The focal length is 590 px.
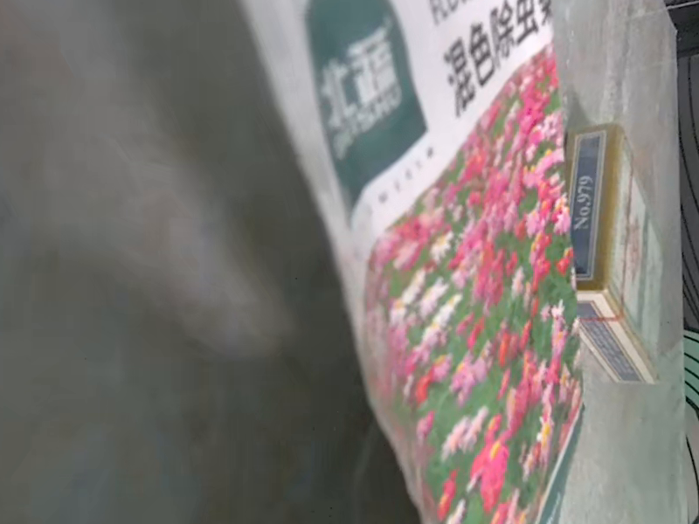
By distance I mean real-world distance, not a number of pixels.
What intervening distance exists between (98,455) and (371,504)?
0.052 meters

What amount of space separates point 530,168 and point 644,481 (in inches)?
7.91

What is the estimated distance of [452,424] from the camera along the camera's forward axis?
117mm

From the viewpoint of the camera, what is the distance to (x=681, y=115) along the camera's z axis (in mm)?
447

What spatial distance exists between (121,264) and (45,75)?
2.1 centimetres

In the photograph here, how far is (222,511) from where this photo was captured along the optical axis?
0.085 metres

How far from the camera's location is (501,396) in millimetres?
131

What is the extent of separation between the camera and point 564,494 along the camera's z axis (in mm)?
180

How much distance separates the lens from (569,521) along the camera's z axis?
184mm

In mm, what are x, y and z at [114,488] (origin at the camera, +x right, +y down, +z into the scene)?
(-26, 24, 74)

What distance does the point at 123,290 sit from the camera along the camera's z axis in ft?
0.245

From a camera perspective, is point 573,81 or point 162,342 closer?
point 162,342

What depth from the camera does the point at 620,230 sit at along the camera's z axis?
0.182 metres

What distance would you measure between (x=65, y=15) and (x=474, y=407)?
0.311 feet

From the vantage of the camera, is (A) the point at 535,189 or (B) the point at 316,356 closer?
(B) the point at 316,356

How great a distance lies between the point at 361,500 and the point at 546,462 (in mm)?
76

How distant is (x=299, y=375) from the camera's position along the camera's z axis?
96mm

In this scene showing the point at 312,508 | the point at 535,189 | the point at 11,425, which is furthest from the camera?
the point at 535,189

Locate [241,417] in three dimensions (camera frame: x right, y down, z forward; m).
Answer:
(-0.014, 0.021, 0.088)

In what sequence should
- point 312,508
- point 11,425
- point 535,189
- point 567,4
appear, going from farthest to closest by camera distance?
point 567,4
point 535,189
point 312,508
point 11,425

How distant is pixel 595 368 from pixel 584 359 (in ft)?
0.050

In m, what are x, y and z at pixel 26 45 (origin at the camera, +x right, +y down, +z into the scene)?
(-0.033, -0.021, 0.067)

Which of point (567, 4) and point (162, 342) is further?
point (567, 4)
